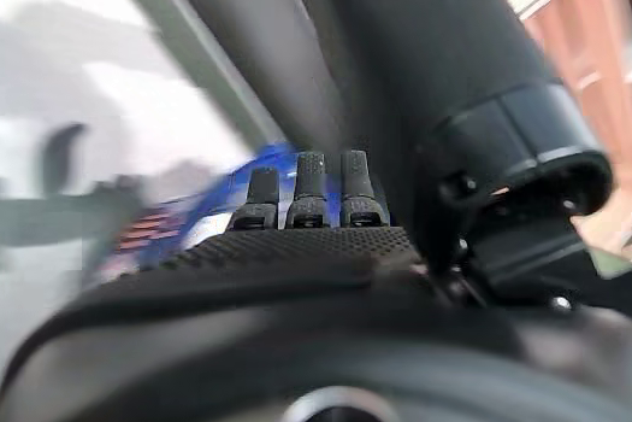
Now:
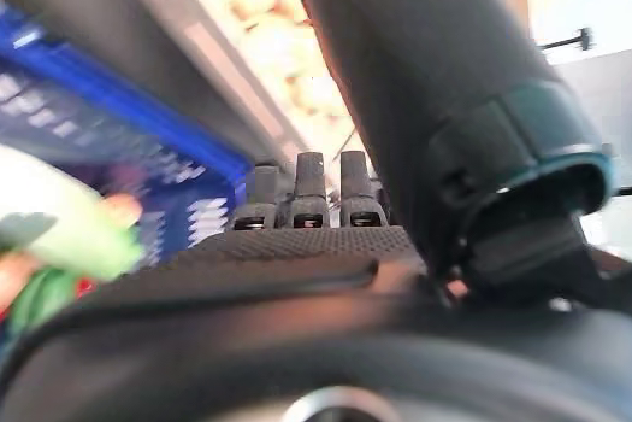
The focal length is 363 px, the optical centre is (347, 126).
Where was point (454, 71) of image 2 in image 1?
on the gripper
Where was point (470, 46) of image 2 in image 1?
on the gripper
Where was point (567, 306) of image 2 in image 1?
on the gripper
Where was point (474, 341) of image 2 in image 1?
on the gripper
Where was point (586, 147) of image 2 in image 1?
on the gripper
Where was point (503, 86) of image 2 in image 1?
on the gripper
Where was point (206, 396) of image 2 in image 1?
on the gripper
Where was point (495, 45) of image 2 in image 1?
on the gripper
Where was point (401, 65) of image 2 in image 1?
on the gripper
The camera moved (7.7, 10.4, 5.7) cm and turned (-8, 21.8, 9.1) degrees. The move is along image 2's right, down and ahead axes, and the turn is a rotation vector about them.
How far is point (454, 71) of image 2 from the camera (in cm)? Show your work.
Same point in image 1: it moves with the camera, so can't triangulate
Depth by eye: about 5.7 cm
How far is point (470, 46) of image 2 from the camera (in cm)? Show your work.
Same point in image 1: it moves with the camera, so can't triangulate
Depth by eye: about 5.8 cm
